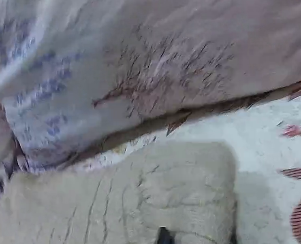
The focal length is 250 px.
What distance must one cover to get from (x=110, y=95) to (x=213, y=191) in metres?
0.146

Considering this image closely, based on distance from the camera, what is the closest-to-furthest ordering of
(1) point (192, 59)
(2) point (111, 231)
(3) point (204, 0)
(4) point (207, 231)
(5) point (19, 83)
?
1. (4) point (207, 231)
2. (2) point (111, 231)
3. (3) point (204, 0)
4. (1) point (192, 59)
5. (5) point (19, 83)

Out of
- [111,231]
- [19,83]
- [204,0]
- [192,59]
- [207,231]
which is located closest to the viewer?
[207,231]

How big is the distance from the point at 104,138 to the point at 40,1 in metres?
0.164

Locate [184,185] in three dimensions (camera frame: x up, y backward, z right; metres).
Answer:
(-0.038, -0.144, 0.020)

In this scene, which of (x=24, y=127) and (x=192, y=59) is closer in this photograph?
(x=192, y=59)

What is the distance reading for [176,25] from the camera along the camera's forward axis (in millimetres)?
194

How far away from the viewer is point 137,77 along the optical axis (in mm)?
227

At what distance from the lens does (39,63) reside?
0.741 ft

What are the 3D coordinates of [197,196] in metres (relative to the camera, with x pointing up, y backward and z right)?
(-0.042, -0.133, 0.026)

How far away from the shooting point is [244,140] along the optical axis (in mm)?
201

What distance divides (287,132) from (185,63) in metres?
0.106

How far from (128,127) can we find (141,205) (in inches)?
5.21

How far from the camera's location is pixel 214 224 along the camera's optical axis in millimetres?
114

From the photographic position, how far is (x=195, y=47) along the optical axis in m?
0.202

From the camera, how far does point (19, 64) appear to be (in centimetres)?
23.0

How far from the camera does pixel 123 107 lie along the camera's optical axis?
248 mm

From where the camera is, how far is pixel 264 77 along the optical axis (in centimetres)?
21.3

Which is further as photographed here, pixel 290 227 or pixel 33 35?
pixel 33 35

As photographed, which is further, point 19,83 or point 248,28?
point 19,83

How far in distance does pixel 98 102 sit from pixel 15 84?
0.102 meters

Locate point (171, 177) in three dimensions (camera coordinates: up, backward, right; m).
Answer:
(-0.035, -0.154, 0.013)

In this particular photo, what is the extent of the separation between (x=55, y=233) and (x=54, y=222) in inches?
0.47
